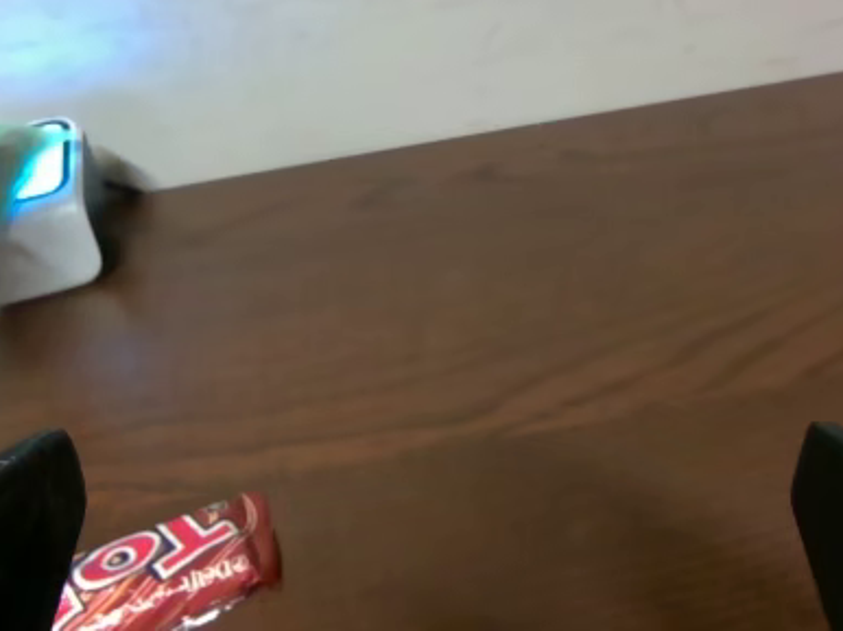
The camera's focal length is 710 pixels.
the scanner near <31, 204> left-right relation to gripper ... Left
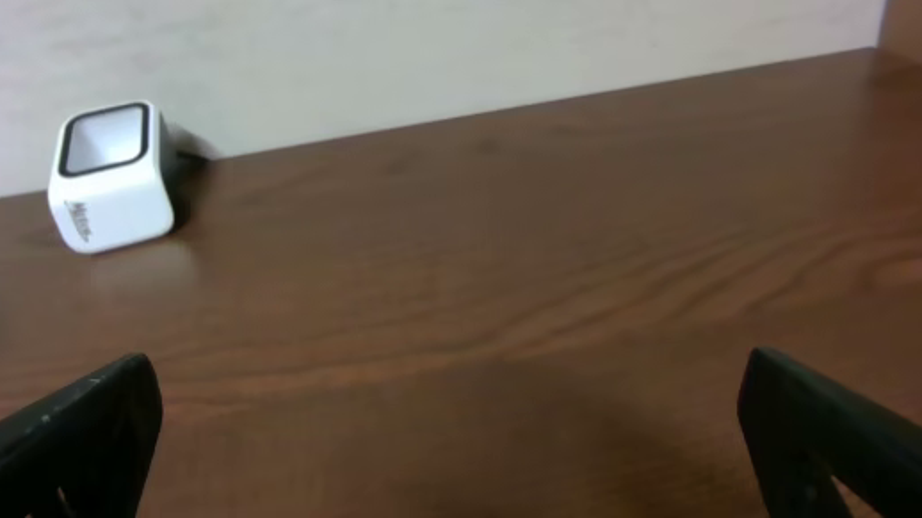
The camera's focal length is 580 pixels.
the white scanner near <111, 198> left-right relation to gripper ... Left
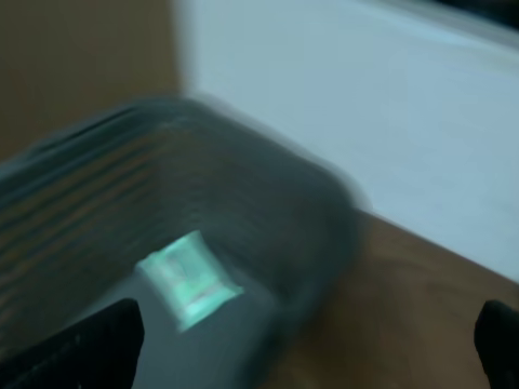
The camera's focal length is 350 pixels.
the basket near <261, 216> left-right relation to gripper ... Left
